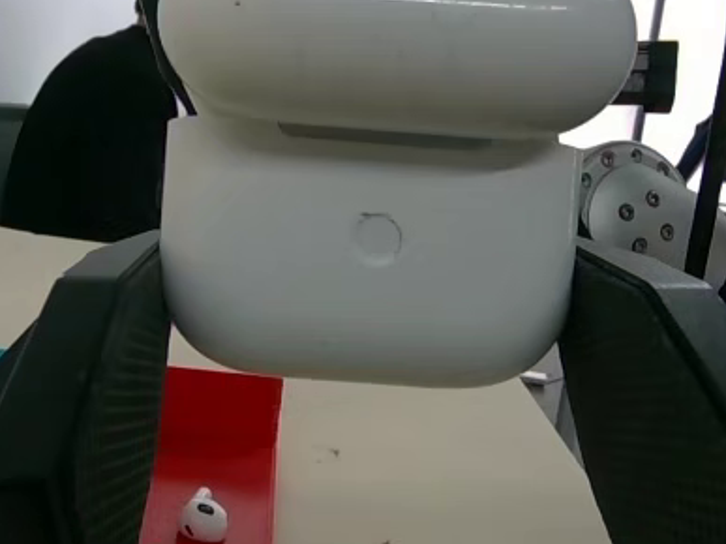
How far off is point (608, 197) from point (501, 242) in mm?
186

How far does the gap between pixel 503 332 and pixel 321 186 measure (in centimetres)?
2.7

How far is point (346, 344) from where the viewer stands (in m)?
0.089

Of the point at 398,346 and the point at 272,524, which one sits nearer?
the point at 398,346

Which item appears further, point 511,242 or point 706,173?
point 706,173

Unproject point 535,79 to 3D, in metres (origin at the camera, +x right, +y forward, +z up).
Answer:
(0.018, 0.077, 0.020)

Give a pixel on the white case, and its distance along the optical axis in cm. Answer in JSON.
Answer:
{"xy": [376, 199], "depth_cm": 8.6}

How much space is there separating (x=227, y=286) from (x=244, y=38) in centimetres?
2.9

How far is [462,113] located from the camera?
80 mm

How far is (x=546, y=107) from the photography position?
79 mm

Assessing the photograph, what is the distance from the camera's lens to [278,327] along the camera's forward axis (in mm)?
88

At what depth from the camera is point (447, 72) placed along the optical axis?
76 mm

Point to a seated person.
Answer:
(115, 124)

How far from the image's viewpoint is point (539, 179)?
0.087 metres

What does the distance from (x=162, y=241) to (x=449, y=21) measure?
0.043m

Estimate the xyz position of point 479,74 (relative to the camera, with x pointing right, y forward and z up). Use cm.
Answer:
(1.2, 7.6, 2.1)

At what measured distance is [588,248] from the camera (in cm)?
9.7

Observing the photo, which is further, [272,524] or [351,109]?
[272,524]

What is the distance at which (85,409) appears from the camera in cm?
6.3
